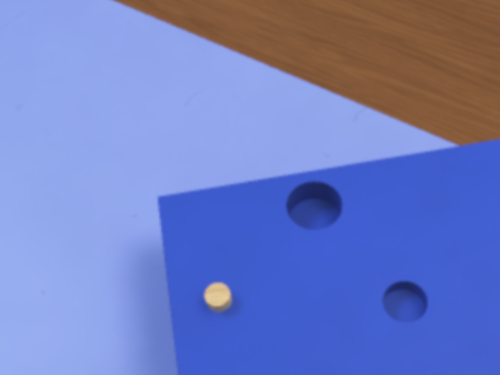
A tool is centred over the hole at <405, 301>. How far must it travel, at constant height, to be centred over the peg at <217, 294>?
3.6 in
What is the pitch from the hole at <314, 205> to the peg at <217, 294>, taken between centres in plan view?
2.8 in
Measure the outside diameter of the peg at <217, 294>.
0.5 in
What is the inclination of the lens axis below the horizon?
58 degrees
